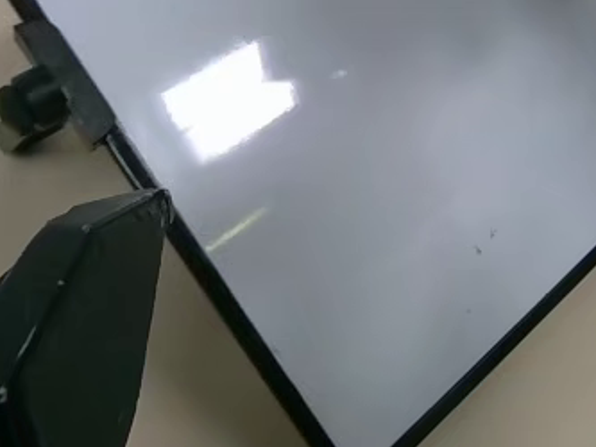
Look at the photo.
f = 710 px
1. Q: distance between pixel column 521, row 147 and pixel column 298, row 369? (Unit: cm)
8.9cm
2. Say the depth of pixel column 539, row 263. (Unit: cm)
19.5cm
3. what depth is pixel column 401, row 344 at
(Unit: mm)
178mm
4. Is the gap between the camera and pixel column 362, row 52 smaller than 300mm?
Yes
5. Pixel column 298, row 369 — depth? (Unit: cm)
16.8cm
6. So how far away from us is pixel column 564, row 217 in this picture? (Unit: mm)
200mm
